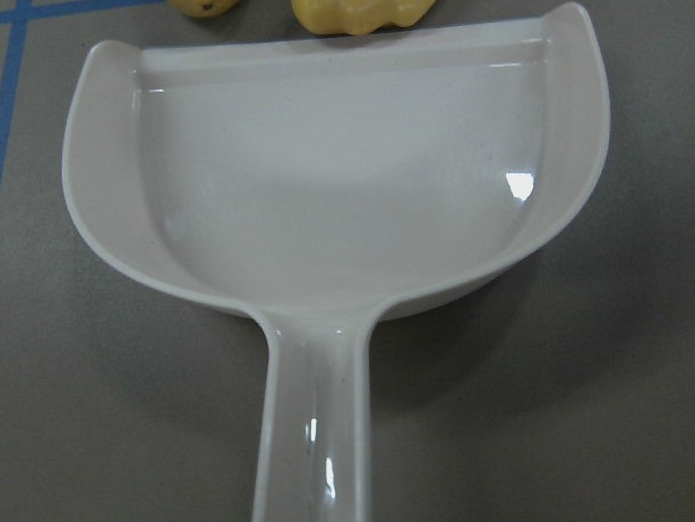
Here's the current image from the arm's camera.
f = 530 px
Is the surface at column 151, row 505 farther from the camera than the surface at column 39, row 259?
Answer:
no
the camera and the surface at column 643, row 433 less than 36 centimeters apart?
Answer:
yes
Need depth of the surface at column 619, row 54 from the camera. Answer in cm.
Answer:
roughly 27 centimeters
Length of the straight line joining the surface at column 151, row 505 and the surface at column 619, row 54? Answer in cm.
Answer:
roughly 30 centimeters
